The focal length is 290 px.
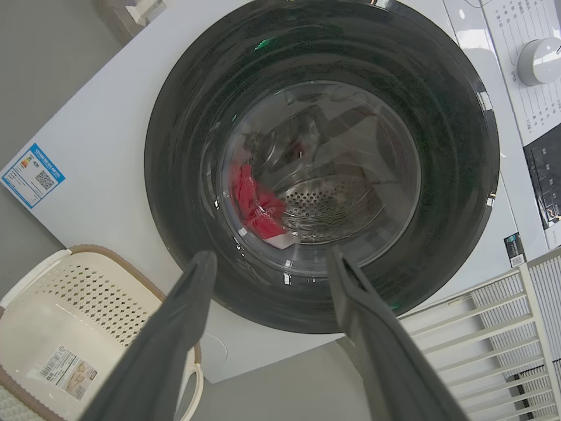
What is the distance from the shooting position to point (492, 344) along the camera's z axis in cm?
127.1

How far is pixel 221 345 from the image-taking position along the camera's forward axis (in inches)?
21.62

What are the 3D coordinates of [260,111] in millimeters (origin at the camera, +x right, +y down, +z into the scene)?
(-27, -129, 374)

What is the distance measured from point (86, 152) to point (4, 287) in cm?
22.2

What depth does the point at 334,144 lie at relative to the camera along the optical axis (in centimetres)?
41.3

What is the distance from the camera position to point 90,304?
0.460m

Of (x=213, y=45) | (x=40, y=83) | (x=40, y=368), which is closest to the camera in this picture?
(x=213, y=45)

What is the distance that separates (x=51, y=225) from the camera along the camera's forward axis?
45.2 cm

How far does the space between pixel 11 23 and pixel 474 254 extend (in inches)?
39.57

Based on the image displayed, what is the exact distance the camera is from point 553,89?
1.118 feet

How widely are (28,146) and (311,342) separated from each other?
0.553 meters

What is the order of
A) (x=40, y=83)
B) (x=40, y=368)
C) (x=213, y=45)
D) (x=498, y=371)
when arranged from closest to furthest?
1. (x=213, y=45)
2. (x=40, y=368)
3. (x=40, y=83)
4. (x=498, y=371)

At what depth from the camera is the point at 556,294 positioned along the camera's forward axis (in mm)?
1269

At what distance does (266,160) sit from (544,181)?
0.394 metres

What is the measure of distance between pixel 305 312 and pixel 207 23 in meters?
0.409

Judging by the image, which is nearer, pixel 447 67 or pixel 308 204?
pixel 447 67

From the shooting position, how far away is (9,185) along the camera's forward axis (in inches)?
16.68

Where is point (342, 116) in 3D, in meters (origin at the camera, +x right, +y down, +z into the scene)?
(0.083, -0.127, 0.387)

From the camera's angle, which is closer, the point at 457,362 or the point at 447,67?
the point at 447,67

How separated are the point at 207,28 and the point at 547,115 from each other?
437mm

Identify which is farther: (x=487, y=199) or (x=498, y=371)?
(x=498, y=371)

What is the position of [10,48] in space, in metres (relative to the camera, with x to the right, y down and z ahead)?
(-0.551, -0.329, 0.540)

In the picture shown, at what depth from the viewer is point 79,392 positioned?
41.0 cm
